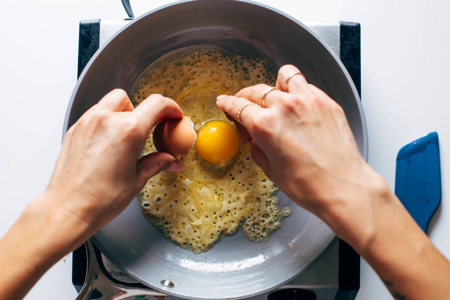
Which one is more distant from the lens: the brown eggshell at column 174, row 136 or the melted cheese?
a) the melted cheese
b) the brown eggshell
a
What's the minimum gripper opening that fits around the blue silicone spatula?
a) 1.6 centimeters
b) 1.0 centimeters
c) 4.4 centimeters
d) 2.7 centimeters
c
Along its longest axis, how long is the melted cheese?
a) 19.0 centimeters
b) 33.4 centimeters
a
How much is the width of the brown eggshell at column 174, row 136?
a) 11.5 centimeters
b) 3.7 centimeters
c) 6.5 centimeters
d) 2.1 centimeters
b
From where this photo was taken, how far away is the blue silicone spatula?
a) 19.7 centimeters
b) 41.3 centimeters
c) 86.5 centimeters
b
